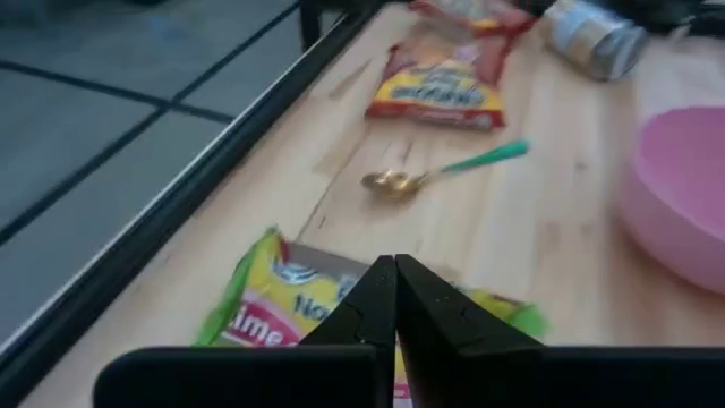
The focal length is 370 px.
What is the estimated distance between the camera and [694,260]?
0.727 feet

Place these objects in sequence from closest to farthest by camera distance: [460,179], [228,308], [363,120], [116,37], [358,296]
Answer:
[358,296] → [228,308] → [460,179] → [363,120] → [116,37]

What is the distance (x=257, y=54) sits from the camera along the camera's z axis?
7.678 feet

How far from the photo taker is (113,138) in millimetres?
1825

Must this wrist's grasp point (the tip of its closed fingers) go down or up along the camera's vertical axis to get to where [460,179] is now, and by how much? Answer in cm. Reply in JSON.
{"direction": "up", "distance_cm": 4.4}

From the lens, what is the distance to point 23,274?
4.325ft

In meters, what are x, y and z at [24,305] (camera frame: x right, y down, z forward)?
(-1.160, 0.334, 1.237)

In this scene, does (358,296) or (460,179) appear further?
(460,179)

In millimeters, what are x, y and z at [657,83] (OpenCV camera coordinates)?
(337, -143, 418)

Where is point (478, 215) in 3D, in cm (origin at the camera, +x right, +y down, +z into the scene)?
(9.2, 0.7, 29.8)

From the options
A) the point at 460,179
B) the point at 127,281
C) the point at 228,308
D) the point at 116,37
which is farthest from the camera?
the point at 116,37

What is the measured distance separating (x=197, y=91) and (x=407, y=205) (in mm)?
2140

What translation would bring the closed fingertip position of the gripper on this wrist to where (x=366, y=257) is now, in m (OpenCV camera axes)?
(-0.009, 0.019, 0.166)

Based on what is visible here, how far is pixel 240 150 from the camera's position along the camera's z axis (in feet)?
1.152

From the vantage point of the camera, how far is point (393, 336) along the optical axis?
0.062m

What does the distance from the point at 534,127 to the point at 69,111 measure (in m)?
2.458

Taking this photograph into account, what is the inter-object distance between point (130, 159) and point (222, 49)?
3.526ft

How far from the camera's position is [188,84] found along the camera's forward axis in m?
2.142

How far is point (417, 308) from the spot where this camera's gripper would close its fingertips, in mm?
32

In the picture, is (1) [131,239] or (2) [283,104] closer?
(1) [131,239]

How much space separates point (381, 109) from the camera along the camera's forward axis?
0.375 metres

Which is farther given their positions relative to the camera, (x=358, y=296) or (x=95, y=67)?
(x=95, y=67)

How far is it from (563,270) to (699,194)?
0.135 meters

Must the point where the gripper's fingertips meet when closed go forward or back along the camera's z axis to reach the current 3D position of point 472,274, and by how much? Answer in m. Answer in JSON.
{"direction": "forward", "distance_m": 0.153}

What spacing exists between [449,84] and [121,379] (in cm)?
36.7

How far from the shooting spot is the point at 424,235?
288mm

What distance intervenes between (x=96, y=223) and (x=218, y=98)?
3.029ft
